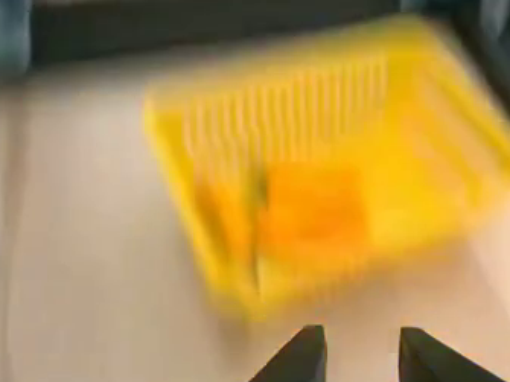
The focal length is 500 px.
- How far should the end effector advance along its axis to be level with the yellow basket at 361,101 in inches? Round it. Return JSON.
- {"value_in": 8}
